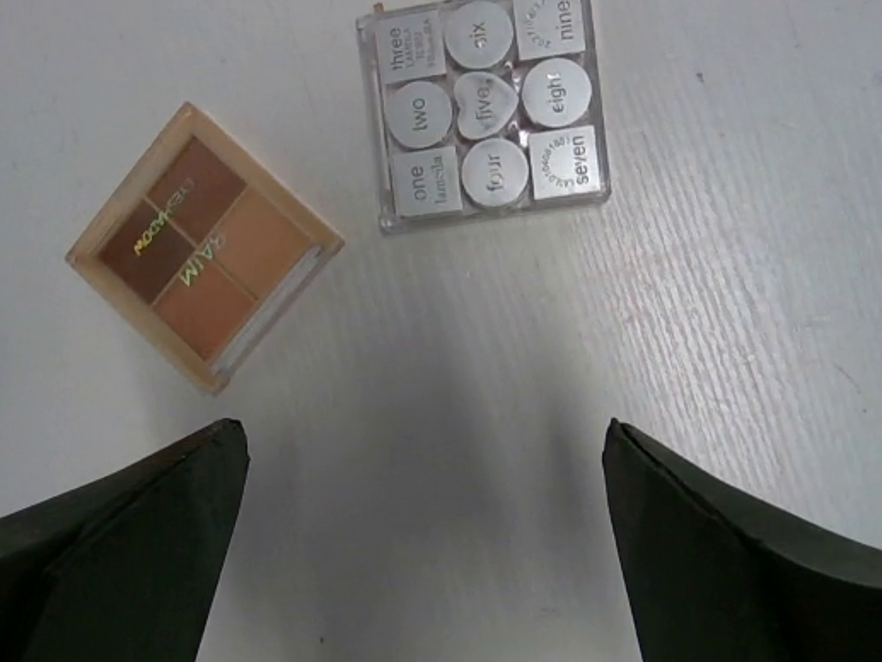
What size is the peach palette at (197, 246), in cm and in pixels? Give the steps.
True size ≈ 6.9 cm
Edge pixels: (122, 183), (279, 315)
Size in the image = sqrt((279 - 122)^2 + (315 - 183)^2) = 205 px
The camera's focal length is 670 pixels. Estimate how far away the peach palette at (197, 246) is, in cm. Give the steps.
Distance from the camera = focal length * true size / size in the image = 670 * 6.9 / 205 = 22.6 cm
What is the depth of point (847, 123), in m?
0.193
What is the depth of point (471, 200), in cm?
20.2
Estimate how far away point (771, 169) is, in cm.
19.7
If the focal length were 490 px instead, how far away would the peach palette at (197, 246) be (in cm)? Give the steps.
Distance from the camera = focal length * true size / size in the image = 490 * 6.9 / 205 = 16.5 cm
